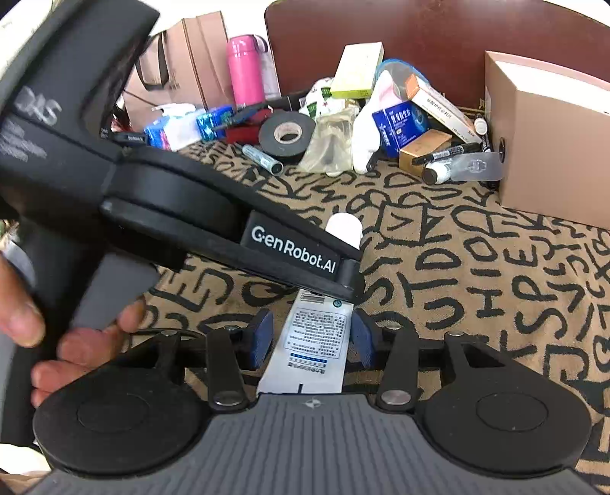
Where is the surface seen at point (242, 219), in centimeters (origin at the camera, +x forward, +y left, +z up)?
(7.0, 1.8, 0.7)

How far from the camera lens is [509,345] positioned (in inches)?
5.26

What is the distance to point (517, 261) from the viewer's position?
0.579 feet

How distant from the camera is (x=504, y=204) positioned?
8.82 inches

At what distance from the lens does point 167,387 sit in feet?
0.180

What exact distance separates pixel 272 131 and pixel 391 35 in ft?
0.883

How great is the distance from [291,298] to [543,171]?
23.6cm

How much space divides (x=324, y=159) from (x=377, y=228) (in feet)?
0.349

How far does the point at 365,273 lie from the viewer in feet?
0.644

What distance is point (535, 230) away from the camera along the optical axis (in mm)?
194

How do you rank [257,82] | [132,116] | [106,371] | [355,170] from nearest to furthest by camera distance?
[106,371]
[355,170]
[257,82]
[132,116]

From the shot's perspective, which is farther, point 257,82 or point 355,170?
point 257,82

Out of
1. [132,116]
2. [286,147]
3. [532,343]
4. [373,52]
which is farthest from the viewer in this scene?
[132,116]

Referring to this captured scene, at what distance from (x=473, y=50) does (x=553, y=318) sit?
41.1 cm

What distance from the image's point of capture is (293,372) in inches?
4.39

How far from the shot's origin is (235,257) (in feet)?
0.220

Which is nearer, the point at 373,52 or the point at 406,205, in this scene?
the point at 406,205

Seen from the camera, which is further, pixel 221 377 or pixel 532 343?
pixel 532 343

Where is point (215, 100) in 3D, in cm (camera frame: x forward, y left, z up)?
(51.6, 20.2, 30.6)

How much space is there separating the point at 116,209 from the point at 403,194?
0.245 metres

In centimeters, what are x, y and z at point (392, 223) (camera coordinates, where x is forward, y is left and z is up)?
(23.0, -6.6, 2.0)

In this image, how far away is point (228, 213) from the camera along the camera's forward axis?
67 millimetres

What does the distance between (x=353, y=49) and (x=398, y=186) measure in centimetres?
29.9
